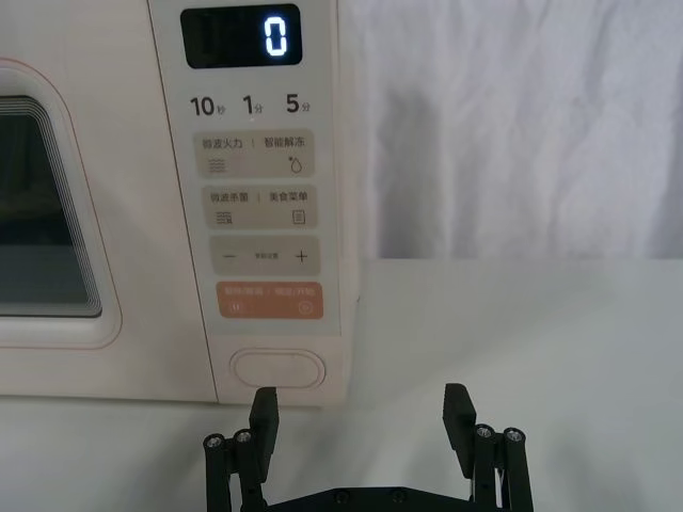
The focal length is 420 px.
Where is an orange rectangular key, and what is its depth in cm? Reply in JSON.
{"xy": [269, 300], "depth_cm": 23.1}
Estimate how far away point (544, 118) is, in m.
0.51
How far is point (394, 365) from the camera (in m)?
0.32
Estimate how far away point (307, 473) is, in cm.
23.2
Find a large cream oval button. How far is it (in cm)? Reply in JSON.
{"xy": [279, 369], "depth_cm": 24.9}
